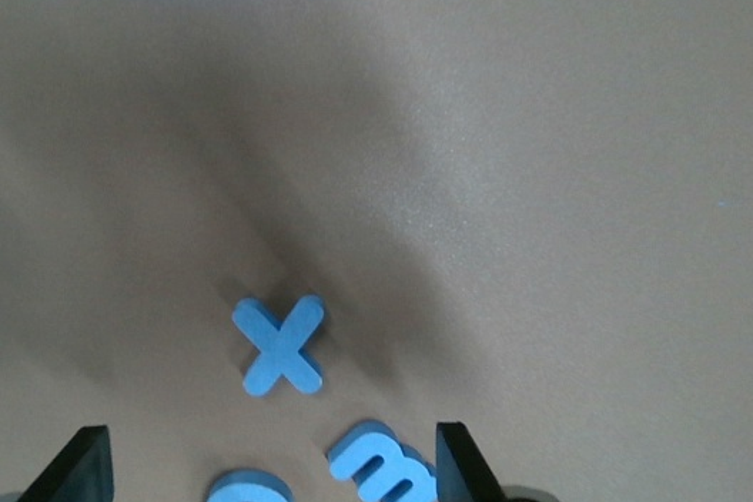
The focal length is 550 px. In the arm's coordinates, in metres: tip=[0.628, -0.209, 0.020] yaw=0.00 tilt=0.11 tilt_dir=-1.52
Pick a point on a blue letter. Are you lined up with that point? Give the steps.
Blue letter: pixel (258, 492)
Where the gripper would land: (278, 394)
Gap right in the image: about -0.007 m
Gap up in the image: about -0.033 m
Image right, in the arm's axes = (cos(yaw), sin(yaw)) = (cos(0.00), sin(0.00)) = (1.000, 0.000)
Image up, in the arm's axes = (-sin(yaw), cos(yaw)) = (0.000, 1.000)
Move = gap right * image right + gap up * image up = -0.007 * (1.000, 0.000) + (-0.033) * (0.000, 1.000) = (-0.007, -0.033) m
Target = tip + move = (0.628, -0.209) + (-0.007, -0.033) = (0.621, -0.242) m
Distance to move = sqrt((-0.007)^2 + (-0.033)^2) = 0.034 m
Lined up (within 0.02 m)? 0.034 >= 0.02, so no
